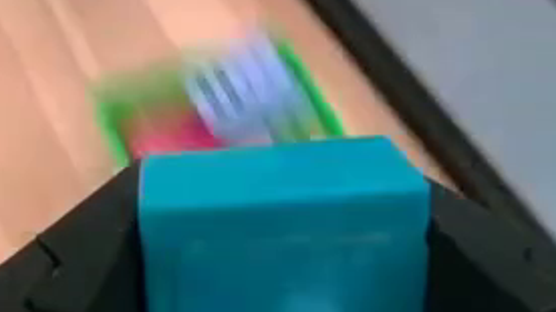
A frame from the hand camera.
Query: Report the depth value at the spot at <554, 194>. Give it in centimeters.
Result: About 146 cm from the camera.
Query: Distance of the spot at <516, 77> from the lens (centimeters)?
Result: Depth: 158 cm.
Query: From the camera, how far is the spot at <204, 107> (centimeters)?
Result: The depth is 31 cm.
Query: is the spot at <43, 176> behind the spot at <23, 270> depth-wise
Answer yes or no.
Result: Yes
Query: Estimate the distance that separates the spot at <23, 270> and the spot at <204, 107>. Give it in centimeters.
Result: Somewhere around 24 cm.
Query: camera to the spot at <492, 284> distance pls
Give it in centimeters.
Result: Around 7 cm.
